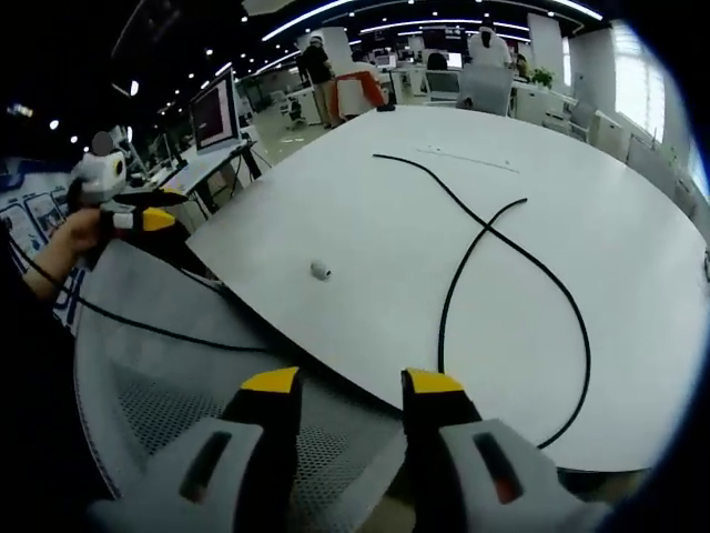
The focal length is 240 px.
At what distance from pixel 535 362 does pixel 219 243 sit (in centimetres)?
63.5

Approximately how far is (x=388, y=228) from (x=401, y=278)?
109 mm

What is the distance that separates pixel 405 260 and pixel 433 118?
783 millimetres

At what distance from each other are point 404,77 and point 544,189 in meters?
5.10

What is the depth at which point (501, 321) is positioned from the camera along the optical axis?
0.24m

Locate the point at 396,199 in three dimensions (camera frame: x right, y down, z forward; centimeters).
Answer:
(8.0, -13.8, 44.1)

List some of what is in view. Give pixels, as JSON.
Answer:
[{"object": "mesh chair seat", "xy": [168, 412]}]

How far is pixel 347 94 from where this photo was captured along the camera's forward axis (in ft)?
7.59

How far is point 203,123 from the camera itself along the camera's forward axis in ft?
1.87

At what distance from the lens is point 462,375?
0.22 metres

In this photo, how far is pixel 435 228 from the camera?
1.209 ft

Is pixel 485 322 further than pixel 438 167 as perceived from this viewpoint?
No

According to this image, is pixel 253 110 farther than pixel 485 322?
Yes

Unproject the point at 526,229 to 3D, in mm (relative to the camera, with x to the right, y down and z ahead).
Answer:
(296, -70, 324)

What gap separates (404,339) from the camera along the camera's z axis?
0.866 ft

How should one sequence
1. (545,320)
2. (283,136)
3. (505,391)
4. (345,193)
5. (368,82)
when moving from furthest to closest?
(283,136) → (368,82) → (345,193) → (545,320) → (505,391)

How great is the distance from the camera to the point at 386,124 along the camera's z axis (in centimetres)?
78.9

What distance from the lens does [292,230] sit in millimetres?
448
